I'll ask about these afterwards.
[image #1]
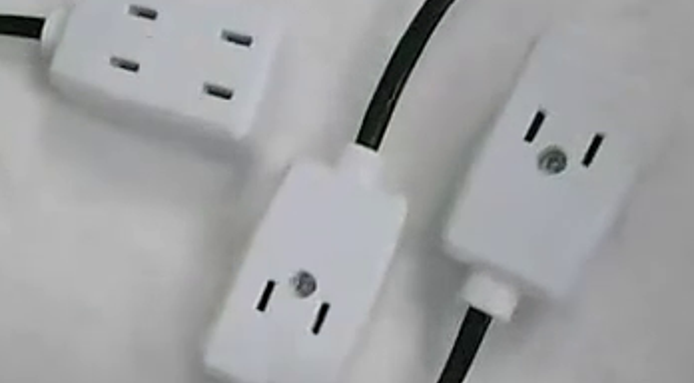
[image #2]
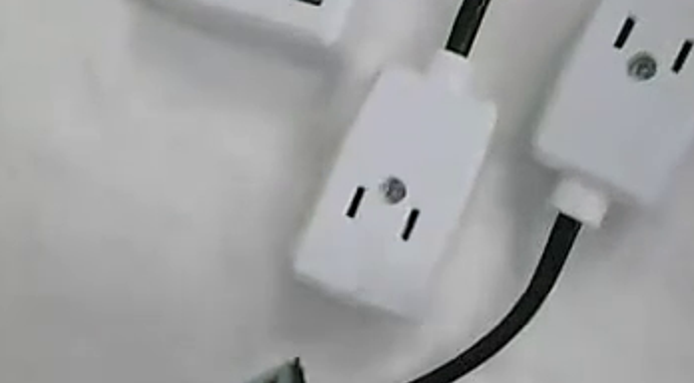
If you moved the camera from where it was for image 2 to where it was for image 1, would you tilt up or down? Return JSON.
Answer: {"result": "up"}
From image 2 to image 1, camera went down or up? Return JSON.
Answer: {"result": "up"}
